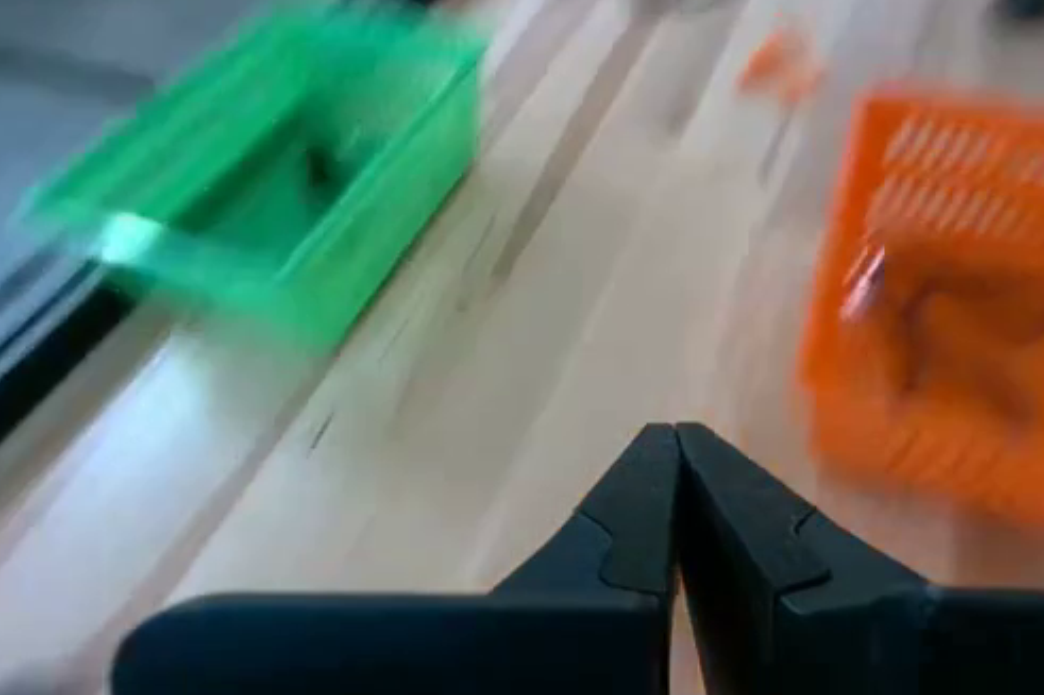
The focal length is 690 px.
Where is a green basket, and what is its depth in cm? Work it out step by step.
Position in the image: (256, 196)
Endpoints: (184, 78), (408, 245)
Size in the image = sqrt((408 - 184)^2 + (245 - 78)^2) = 279 px
Physical size ≈ 11.7 cm
Depth = focal length * physical size / size in the image = 690 * 11.7 / 279 = 28.9 cm
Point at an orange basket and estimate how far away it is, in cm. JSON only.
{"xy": [1030, 385], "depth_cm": 24.1}
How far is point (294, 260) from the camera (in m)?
0.217
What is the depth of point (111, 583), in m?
0.210
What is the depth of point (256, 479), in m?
0.230
